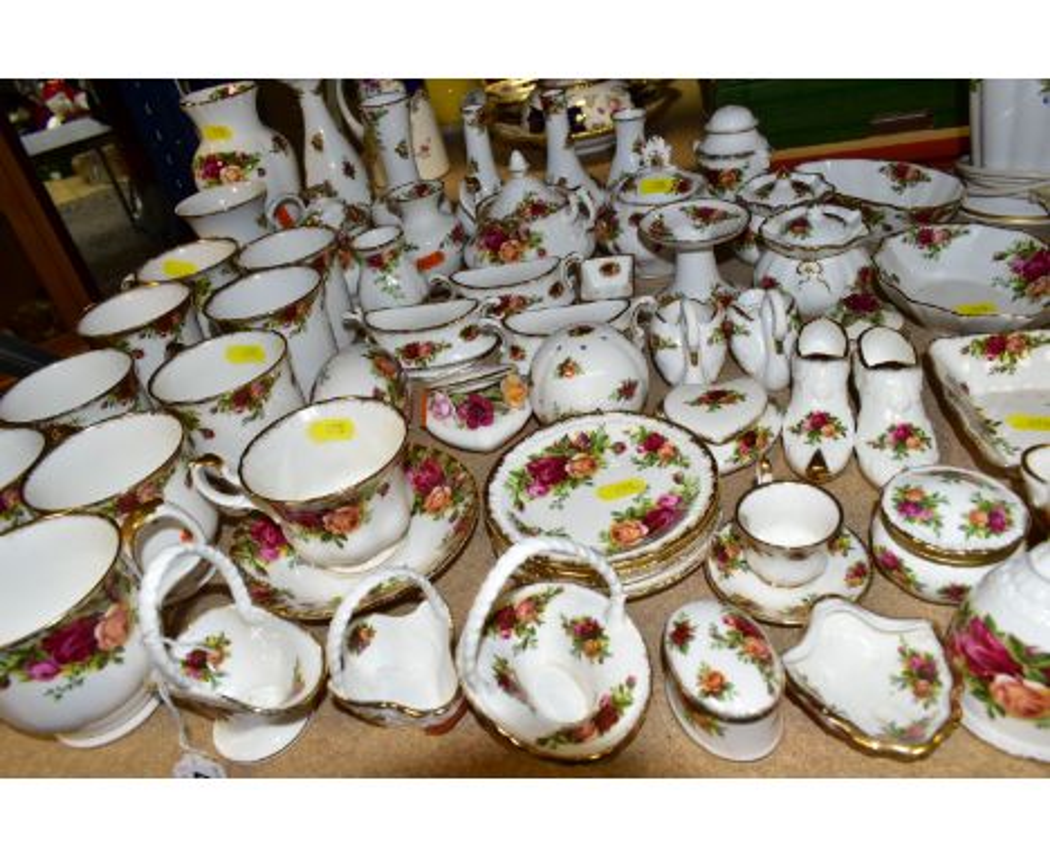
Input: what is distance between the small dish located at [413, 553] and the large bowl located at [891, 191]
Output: 0.518 m
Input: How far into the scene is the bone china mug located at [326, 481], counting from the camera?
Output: 0.668 m
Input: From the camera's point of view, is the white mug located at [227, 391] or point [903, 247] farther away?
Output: point [903, 247]
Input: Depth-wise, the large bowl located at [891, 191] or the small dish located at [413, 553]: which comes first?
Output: the small dish
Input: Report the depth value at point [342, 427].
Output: 0.657 m
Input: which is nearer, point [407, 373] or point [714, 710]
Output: point [714, 710]
